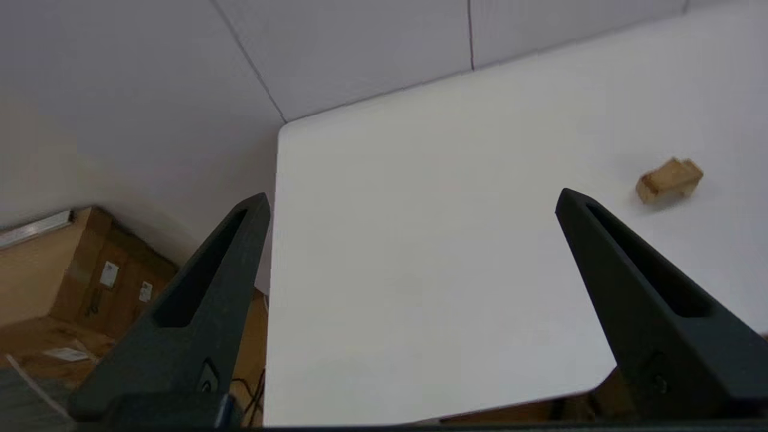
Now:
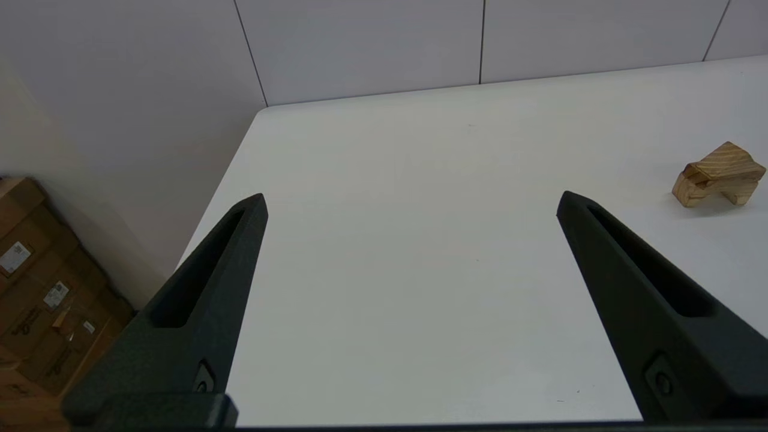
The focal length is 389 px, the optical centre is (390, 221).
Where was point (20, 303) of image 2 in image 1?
[125, 306]
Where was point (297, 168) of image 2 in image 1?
[331, 197]
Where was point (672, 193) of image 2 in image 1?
[635, 190]
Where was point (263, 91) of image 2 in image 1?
[278, 108]
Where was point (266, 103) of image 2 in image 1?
[284, 119]
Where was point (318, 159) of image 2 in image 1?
[345, 185]
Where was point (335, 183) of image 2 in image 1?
[365, 209]
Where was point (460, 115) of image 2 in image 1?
[458, 116]
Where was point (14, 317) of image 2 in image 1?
[126, 317]
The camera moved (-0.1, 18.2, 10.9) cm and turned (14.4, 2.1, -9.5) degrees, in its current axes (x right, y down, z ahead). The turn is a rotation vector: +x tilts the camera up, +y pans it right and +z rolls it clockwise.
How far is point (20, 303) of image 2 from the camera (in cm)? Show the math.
In image 1: (125, 306)
Lens distortion: small
Without the rotation = (125, 306) rotated by (-14.4, -2.1, 9.5) degrees = (61, 367)
Disparity in y = 367 - 303 = 64 px
Pixels from centre = 367 - 221 = 146 px
Depth = (focal length * move down - pixels from centre * move ahead) / disparity = (389 * 18.2 - 146 * 10.9) / 64 = (7079.8 - 1591.4) / 64 = 5488.4 / 64 = 85.8 cm
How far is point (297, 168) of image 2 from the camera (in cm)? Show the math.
In image 1: (331, 197)
Lens distortion: small
Without the rotation = (331, 197) rotated by (-14.4, -2.1, 9.5) degrees = (312, 284)
Disparity in y = 284 - 168 = 116 px
Pixels from centre = 284 - 221 = 63 px
Depth = (focal length * move down - pixels from centre * move ahead) / disparity = (389 * 18.2 - 63 * 10.9) / 116 = (7079.8 - 686.7) / 116 = 6393.1 / 116 = 55.1 cm
